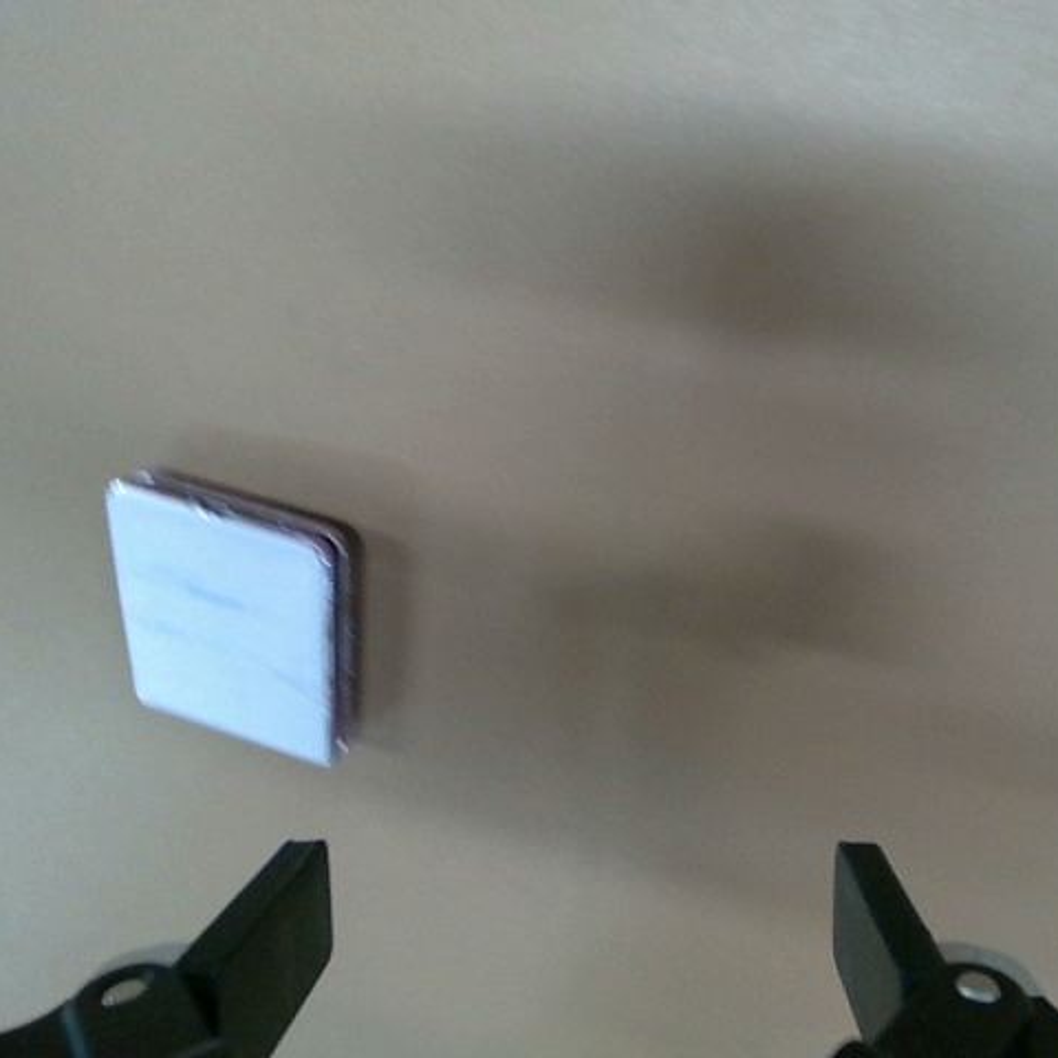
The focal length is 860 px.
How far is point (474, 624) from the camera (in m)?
0.26
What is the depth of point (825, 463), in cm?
21.4
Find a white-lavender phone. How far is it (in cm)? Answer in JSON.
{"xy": [236, 620], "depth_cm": 26.7}
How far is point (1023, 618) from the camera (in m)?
0.22
